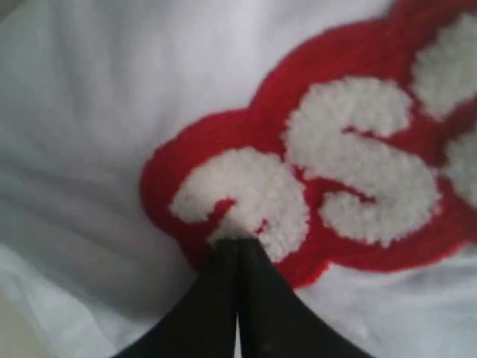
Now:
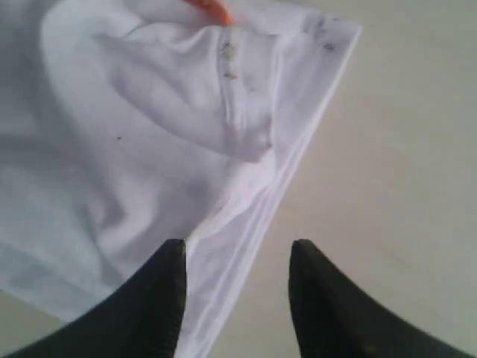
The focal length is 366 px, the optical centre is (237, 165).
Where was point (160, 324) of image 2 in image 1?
on the gripper
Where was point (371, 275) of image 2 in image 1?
out of view
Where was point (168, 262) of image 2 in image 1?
on the gripper
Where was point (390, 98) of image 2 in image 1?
out of view
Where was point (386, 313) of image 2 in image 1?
on the gripper
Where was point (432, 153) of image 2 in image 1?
out of view
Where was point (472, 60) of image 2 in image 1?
out of view
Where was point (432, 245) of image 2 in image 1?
out of view
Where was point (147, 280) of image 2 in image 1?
on the gripper
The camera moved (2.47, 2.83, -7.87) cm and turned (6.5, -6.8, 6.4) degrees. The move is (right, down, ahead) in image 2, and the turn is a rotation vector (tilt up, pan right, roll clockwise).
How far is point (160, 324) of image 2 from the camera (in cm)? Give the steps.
In image 1: it moves with the camera, so can't triangulate
Depth by eye ≈ 8.6 cm
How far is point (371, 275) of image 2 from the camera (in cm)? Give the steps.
In image 1: out of view, so can't triangulate
Depth by eye ≈ 19.3 cm
